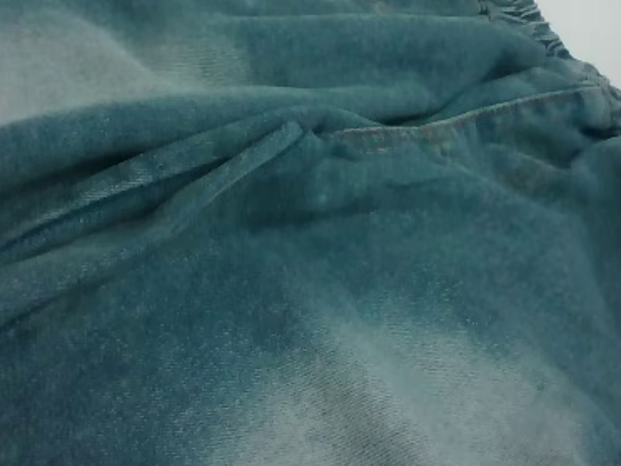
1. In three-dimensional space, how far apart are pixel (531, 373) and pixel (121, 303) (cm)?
14.2 cm
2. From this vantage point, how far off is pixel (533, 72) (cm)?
47.1 cm
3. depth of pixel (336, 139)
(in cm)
33.9 cm
